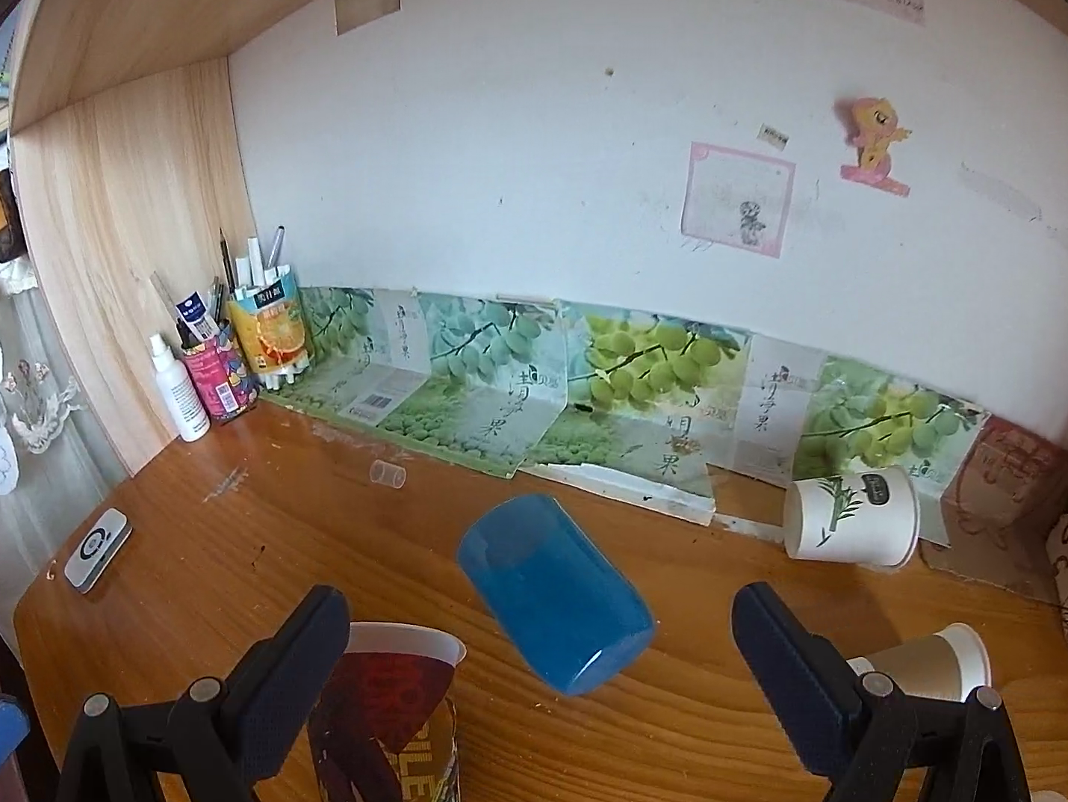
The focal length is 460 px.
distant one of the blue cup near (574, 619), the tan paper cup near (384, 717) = the blue cup
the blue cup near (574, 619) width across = 6 centimeters
